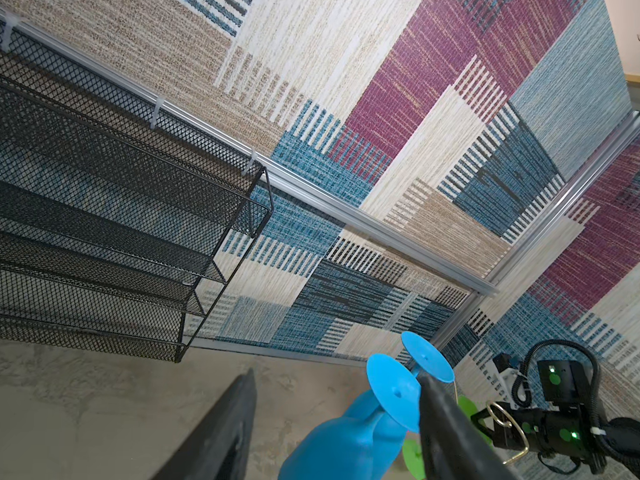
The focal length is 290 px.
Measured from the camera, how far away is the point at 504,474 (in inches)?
2.45

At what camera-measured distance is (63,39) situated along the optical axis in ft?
1.152

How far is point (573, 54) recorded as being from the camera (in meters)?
0.542

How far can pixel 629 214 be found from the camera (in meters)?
0.680

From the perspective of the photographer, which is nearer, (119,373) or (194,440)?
(194,440)

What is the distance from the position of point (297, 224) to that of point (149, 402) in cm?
36.7

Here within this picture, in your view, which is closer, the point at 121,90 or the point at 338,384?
the point at 121,90

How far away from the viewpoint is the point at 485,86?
0.528 metres

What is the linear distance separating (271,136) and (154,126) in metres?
0.164

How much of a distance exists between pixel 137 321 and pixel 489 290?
865mm

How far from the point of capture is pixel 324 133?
1.641 feet

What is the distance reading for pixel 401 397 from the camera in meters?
0.279

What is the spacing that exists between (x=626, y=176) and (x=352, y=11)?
0.817 m

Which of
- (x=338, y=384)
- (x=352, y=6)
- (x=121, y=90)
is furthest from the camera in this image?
(x=338, y=384)

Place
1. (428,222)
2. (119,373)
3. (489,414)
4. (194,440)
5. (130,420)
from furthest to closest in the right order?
1. (428,222)
2. (489,414)
3. (119,373)
4. (130,420)
5. (194,440)

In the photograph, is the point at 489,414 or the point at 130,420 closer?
the point at 130,420

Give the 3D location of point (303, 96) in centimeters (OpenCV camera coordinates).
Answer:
(-2.6, -21.4, 45.7)

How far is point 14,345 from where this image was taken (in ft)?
1.500

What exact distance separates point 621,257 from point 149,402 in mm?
1038

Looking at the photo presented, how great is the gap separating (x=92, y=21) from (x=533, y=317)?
41.97 inches

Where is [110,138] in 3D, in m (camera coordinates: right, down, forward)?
(-0.242, -0.111, 0.349)

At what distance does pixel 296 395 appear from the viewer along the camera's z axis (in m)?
0.664

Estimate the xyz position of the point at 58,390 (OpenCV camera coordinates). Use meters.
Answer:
(-0.366, 0.197, 0.446)
